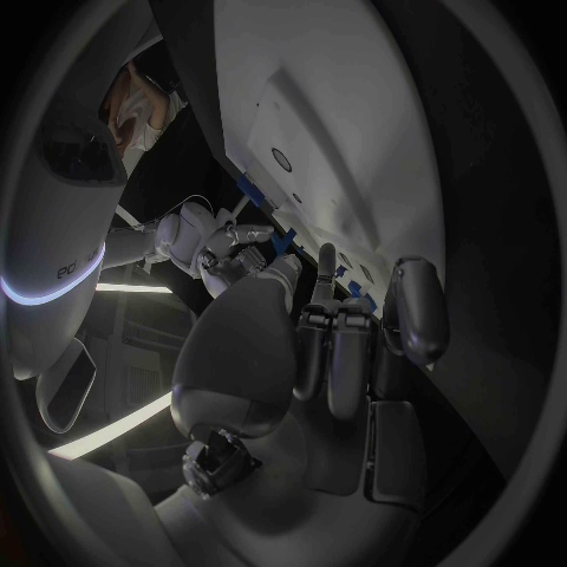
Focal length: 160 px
Query: Is point x=150, y=299 more remote from the camera than point x=399, y=246?
Result: Yes
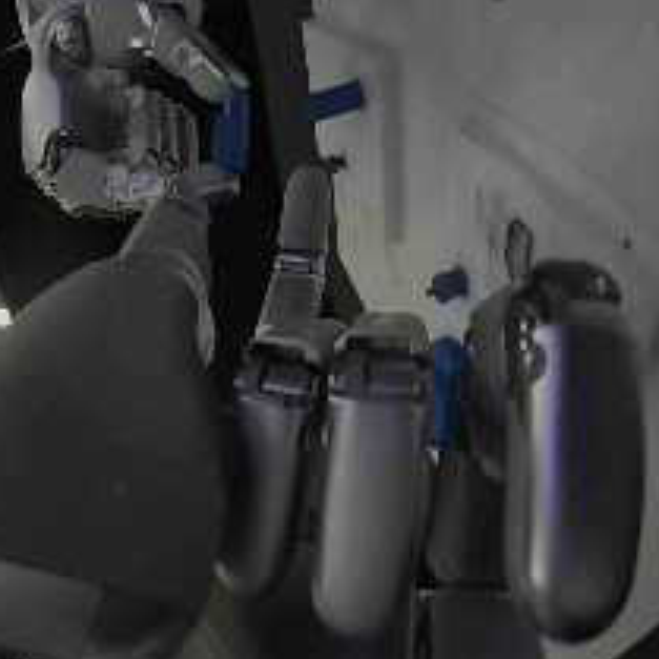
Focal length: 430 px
Query: Is point x=496, y=209 more remote from the camera than point x=342, y=70?
Result: No
